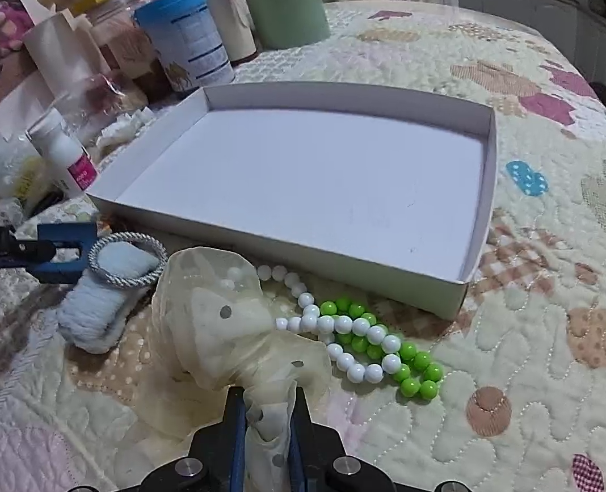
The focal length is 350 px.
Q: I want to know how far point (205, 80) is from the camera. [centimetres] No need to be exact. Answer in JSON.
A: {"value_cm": 47}
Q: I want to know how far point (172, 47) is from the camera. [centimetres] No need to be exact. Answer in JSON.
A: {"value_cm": 42}
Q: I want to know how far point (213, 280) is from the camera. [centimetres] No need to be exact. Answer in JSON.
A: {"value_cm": 14}
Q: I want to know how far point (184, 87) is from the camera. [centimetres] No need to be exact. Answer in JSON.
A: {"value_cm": 47}
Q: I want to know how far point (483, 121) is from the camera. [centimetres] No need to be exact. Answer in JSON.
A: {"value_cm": 28}
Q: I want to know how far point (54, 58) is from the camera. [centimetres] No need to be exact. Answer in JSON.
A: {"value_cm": 41}
